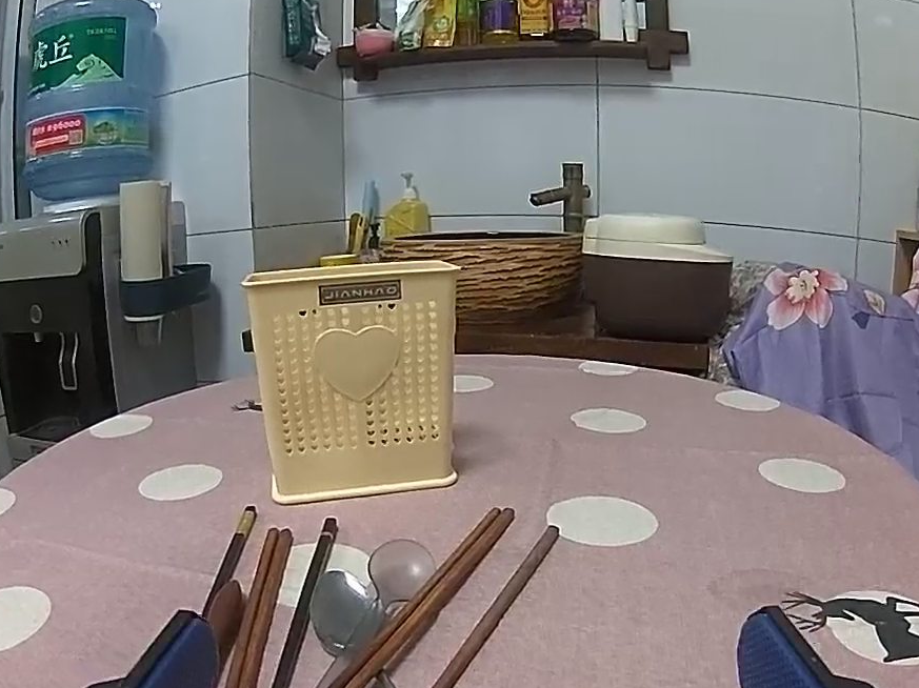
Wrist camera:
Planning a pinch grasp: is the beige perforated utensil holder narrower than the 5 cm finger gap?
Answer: no
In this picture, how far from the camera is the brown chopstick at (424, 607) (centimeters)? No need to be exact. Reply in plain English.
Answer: Around 31 cm.
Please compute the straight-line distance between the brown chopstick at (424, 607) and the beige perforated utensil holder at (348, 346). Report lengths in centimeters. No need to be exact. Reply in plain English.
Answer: About 18 cm apart.
